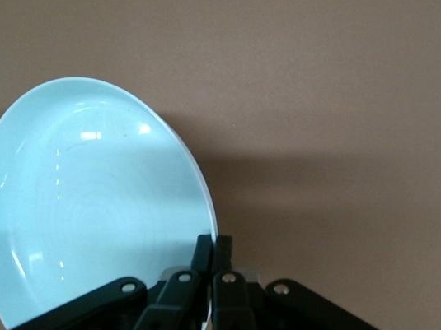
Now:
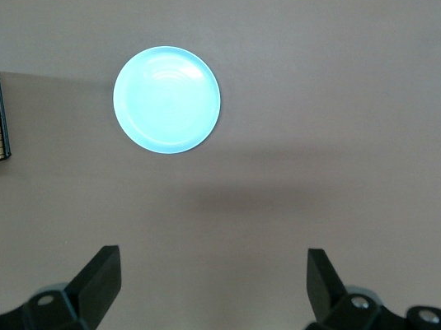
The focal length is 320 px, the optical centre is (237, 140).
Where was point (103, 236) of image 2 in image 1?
out of view
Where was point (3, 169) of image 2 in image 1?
out of view
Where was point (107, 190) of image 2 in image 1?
hidden
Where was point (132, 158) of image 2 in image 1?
hidden
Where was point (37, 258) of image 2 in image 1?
out of view
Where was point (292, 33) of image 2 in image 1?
[349, 15]
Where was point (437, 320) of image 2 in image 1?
on the gripper
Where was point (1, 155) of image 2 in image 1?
out of view
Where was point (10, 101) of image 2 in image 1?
out of view
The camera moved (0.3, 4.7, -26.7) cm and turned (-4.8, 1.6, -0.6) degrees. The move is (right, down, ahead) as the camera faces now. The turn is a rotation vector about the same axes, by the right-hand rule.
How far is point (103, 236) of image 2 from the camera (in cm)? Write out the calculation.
In image 1: out of view, so can't triangulate
Estimated depth ≈ 60.7 cm
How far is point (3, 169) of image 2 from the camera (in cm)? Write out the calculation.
In image 1: out of view, so can't triangulate
Estimated depth ≈ 58.6 cm
